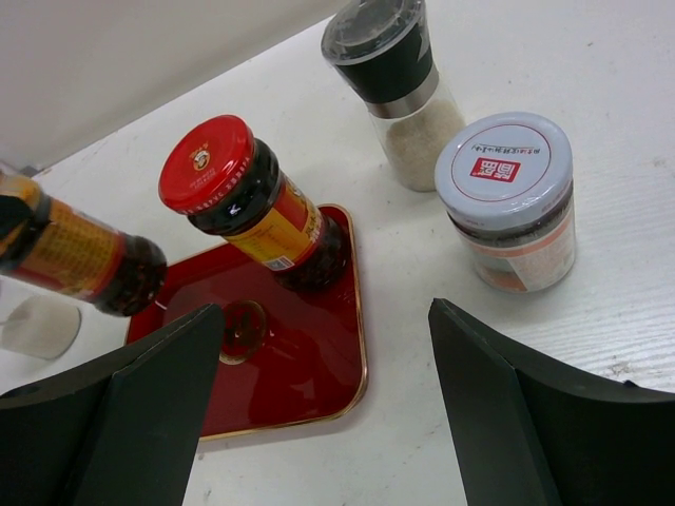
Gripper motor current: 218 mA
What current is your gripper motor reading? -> 218 mA
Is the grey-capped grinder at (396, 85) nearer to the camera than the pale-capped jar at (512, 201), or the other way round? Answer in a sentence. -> That would be the pale-capped jar.
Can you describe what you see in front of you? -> I see a white surface with several jars and a grinder with a dark top on it. A red tray with a gold-coloured rim holds a dark jar with a red lid, and another dark jar with a yellow and red label is at the left edge. Two dark gripper fingers show at the bottom of the view.
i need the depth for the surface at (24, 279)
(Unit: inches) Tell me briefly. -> Roughly 10.7 inches from the viewpoint.
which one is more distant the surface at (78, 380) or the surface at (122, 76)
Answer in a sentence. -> I think the surface at (122, 76).
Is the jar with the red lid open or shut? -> It is shut, with its lid on.
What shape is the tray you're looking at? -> Rectangular with rounded corners
